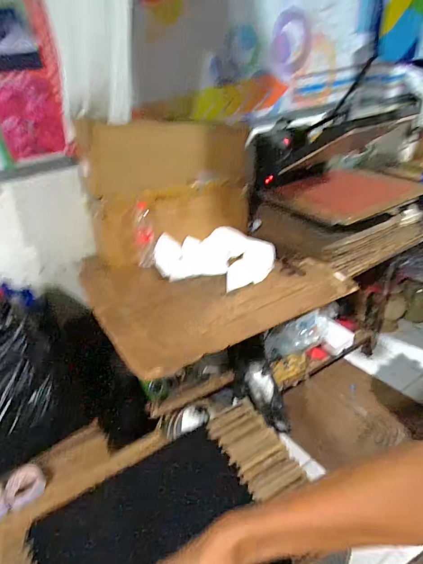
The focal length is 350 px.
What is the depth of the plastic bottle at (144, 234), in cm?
126.8
